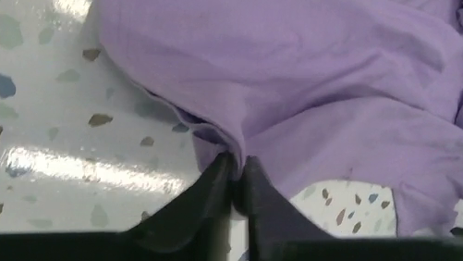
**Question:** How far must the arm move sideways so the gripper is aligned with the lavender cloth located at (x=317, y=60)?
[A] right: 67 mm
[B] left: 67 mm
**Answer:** A

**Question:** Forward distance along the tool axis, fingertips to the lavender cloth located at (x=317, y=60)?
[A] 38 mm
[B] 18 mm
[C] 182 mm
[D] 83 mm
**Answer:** C

